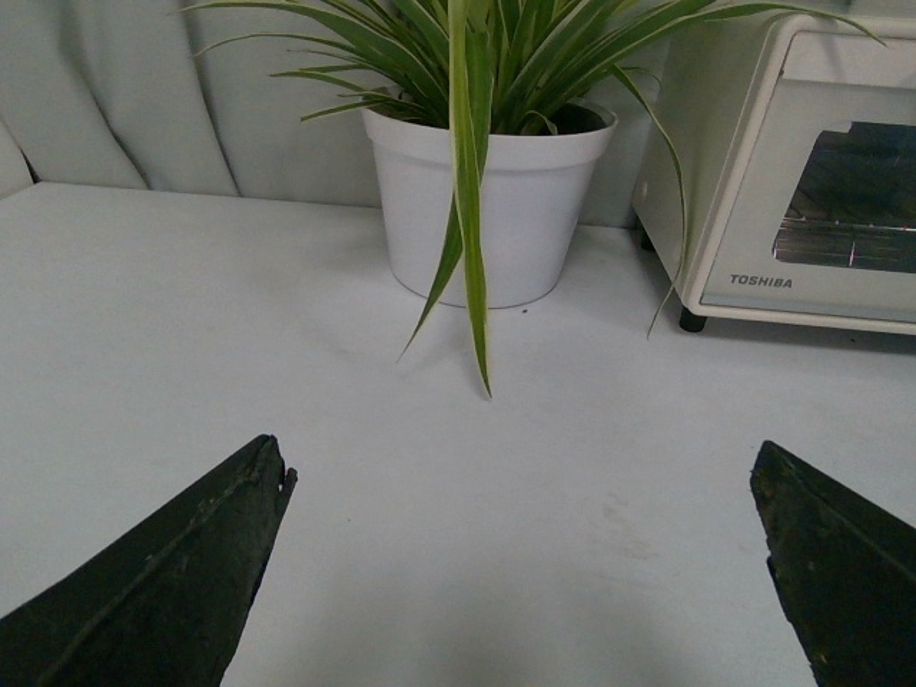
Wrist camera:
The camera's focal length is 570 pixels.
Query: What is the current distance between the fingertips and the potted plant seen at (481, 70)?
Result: 26.3 centimeters
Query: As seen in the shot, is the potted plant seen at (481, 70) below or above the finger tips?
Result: above
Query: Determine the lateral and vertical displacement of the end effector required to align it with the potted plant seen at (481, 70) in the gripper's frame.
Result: right 0.4 centimeters, up 4.8 centimeters
